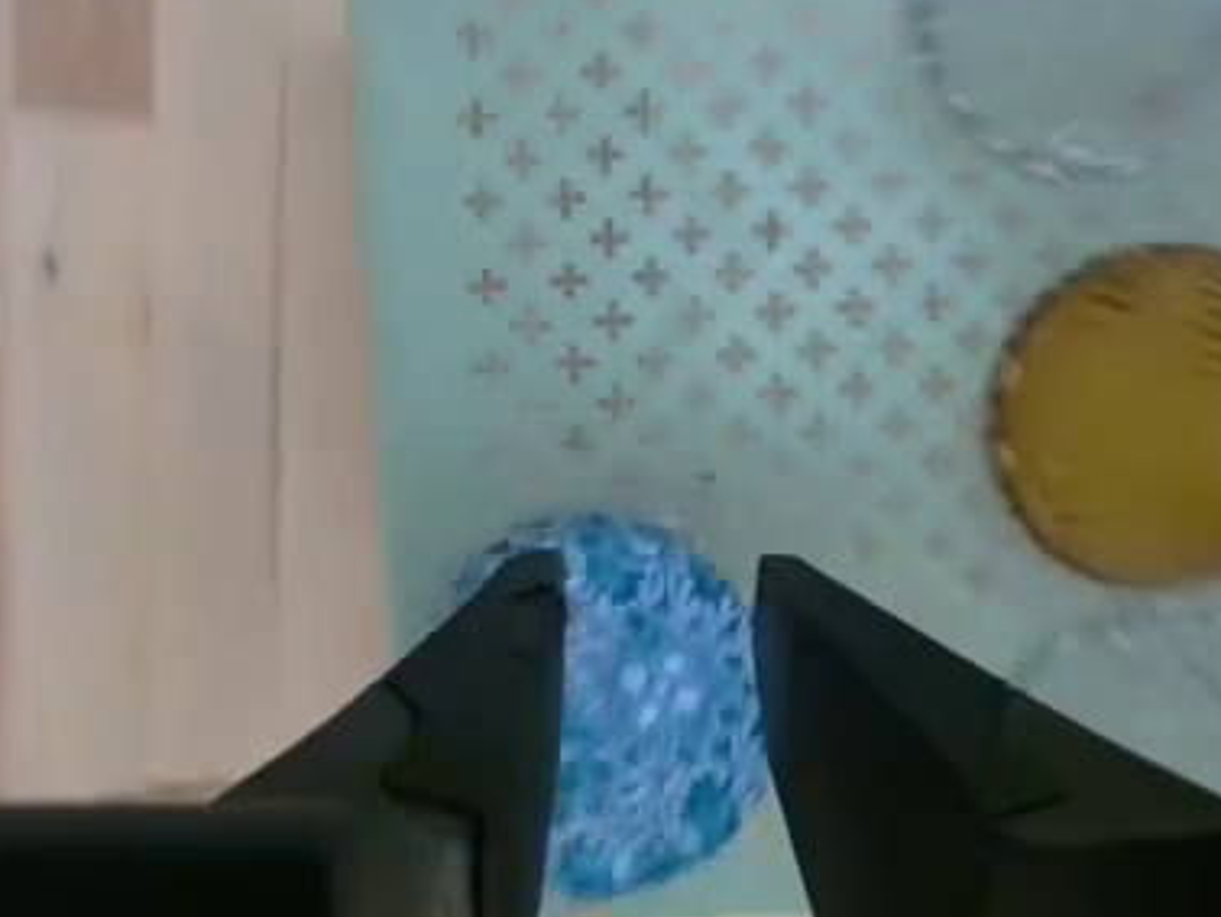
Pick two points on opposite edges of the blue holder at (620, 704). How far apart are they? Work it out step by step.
Real span ~ 7.0 cm
Edge pixels: (572, 513), (686, 868)
Apparent span = sqrt((686 - 572)**2 + (868 - 513)**2) = 373 px
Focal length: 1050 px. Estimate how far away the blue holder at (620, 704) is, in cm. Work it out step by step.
Depth = focal length * real span / apparent span = 1050 * 7.0 / 373 = 19.7 cm
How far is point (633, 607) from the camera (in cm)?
18.9
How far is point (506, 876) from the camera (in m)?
0.069
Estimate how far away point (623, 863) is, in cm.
19.4
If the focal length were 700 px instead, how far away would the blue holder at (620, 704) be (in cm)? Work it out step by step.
Depth = focal length * real span / apparent span = 700 * 7.0 / 373 = 13.1 cm
